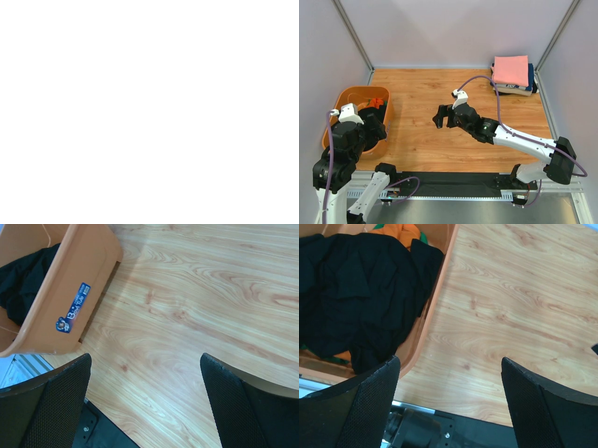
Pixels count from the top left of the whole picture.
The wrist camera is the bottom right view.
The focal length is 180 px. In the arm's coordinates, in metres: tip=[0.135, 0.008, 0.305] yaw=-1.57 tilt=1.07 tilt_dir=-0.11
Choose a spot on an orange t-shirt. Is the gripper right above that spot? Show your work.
Orange t-shirt: at (399, 231)
Going straight down, the gripper lands at: (426, 369)
Gap right in the picture ≈ -0.076 m
Gap up in the picture ≈ 0.304 m
Picture right, in the arm's axes = (cos(yaw), sin(yaw)) = (cos(-1.57), sin(-1.57)) = (0.001, -1.000)
Picture up, in the arm's axes = (-sin(yaw), cos(yaw)) = (1.000, 0.001)
Move = gap right × picture right + gap up × picture up = -0.076 × (0.001, -1.000) + 0.304 × (1.000, 0.001) = (0.304, 0.076) m
Goal = tip + move = (0.135, 0.008) + (0.304, 0.076) = (0.439, 0.084) m
Length of the move = √(0.304² + 0.076²) = 0.313 m
Lined up (within 0.02 m)? 0.313 ≥ 0.02, so no
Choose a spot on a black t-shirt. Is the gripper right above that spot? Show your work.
Black t-shirt: at (355, 294)
Going straight down, the gripper lands at: (426, 369)
Gap right in the picture ≈ -0.136 m
Gap up in the picture ≈ 0.125 m
Picture right, in the arm's axes = (cos(yaw), sin(yaw)) = (cos(-1.57), sin(-1.57)) = (0.001, -1.000)
Picture up, in the arm's axes = (-sin(yaw), cos(yaw)) = (1.000, 0.001)
Move = gap right × picture right + gap up × picture up = -0.136 × (0.001, -1.000) + 0.125 × (1.000, 0.001) = (0.125, 0.136) m
Goal = tip + move = (0.135, 0.008) + (0.125, 0.136) = (0.260, 0.144) m
Length of the move = √(0.125² + 0.136²) = 0.185 m
Lined up (within 0.02 m)? 0.185 ≥ 0.02, so no
